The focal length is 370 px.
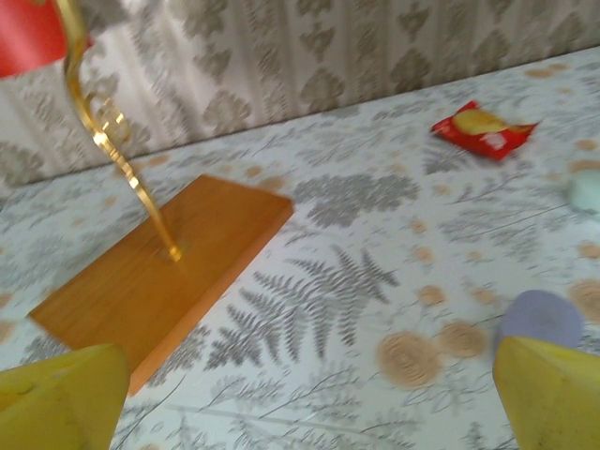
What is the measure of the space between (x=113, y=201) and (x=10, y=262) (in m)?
0.12

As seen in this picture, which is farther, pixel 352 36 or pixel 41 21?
pixel 352 36

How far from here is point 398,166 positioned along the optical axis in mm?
412

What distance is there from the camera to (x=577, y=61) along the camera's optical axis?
0.57 m

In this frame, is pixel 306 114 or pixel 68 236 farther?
pixel 306 114

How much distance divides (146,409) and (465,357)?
0.21 meters

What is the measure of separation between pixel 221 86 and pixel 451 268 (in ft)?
1.23

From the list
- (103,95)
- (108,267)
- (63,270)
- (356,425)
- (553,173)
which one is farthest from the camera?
(103,95)

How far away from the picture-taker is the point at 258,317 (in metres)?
0.28

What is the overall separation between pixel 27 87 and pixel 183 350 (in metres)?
0.38

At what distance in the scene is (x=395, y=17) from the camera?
498mm

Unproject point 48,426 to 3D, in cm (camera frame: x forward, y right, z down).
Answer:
(6.7, -4.7, 3.7)

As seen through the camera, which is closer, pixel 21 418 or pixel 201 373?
pixel 21 418

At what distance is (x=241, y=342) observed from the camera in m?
0.27

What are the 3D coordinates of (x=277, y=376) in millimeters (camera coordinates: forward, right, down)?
(245, -18, 102)

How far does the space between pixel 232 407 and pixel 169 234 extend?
5.92 inches

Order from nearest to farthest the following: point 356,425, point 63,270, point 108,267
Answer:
point 356,425 < point 108,267 < point 63,270

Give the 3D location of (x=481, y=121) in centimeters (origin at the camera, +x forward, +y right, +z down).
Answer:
(41.2, 20.2, -11.8)

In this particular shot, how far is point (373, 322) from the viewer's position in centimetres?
26.8

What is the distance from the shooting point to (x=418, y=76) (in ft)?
1.84

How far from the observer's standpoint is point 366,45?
0.51 metres

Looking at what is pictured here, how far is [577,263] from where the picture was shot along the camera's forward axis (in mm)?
285

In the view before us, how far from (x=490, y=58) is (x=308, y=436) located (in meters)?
0.61
